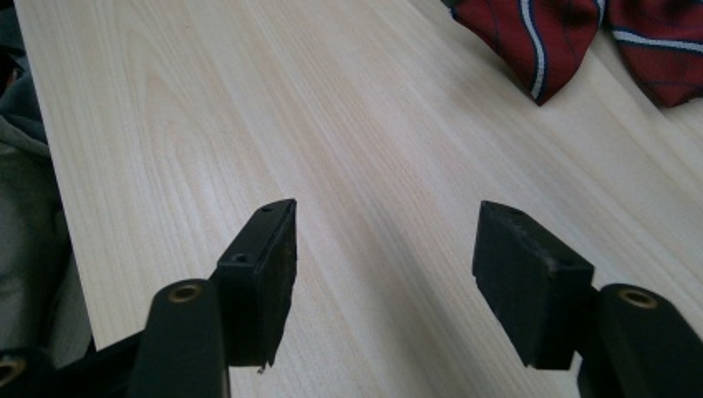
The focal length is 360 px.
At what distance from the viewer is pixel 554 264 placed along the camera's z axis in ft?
0.22

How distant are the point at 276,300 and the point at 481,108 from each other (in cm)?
13.5

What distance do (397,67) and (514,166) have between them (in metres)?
0.08

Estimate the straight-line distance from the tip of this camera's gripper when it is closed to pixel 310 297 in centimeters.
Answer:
6.2

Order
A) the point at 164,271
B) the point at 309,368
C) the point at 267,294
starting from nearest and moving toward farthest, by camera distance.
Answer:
the point at 267,294 < the point at 309,368 < the point at 164,271

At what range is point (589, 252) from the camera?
0.468ft

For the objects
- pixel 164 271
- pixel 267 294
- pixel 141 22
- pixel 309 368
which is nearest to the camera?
pixel 267 294

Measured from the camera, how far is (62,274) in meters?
0.25

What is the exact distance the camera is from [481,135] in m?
0.17

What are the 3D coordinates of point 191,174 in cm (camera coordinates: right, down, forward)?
(-8.2, -1.2, 18.4)

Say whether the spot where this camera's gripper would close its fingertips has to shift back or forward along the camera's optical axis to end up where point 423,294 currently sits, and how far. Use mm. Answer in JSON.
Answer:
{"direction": "forward", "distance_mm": 36}

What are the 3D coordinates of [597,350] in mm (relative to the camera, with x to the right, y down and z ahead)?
(43, 27, 63)

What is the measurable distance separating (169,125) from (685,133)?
9.63 inches

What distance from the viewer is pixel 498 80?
17.2 cm

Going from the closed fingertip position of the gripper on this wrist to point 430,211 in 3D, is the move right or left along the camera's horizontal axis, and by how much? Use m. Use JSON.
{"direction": "right", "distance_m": 0.026}

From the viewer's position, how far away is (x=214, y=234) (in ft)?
0.56

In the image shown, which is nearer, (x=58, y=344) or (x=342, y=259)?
(x=342, y=259)

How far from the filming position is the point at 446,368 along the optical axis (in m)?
0.14

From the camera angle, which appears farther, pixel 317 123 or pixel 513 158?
pixel 317 123

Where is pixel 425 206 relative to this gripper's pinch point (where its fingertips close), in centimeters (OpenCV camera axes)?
(2.4, -0.3, 4.7)

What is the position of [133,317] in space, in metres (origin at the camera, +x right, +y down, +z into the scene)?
(-0.101, 0.055, 0.166)

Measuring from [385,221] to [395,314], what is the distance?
39 mm

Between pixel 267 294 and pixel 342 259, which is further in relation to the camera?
pixel 342 259

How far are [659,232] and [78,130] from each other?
292 mm

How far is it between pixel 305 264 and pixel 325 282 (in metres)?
0.01

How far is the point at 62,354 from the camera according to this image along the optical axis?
0.24 m

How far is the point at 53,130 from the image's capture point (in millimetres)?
210
